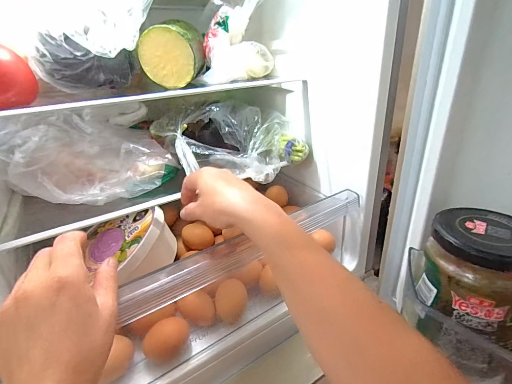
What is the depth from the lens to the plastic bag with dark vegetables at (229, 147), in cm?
45.8
